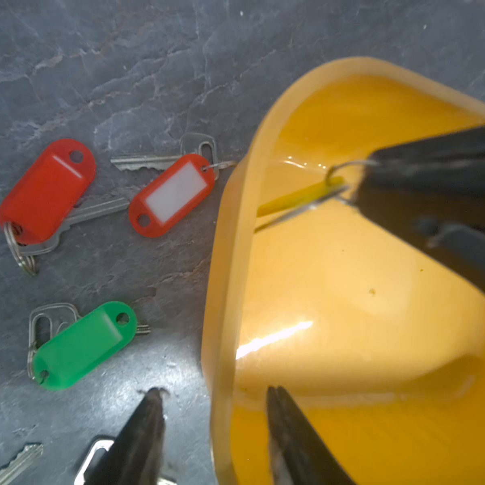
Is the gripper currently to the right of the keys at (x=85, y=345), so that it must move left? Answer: yep
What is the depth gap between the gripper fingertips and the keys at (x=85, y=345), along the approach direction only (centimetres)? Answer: 3
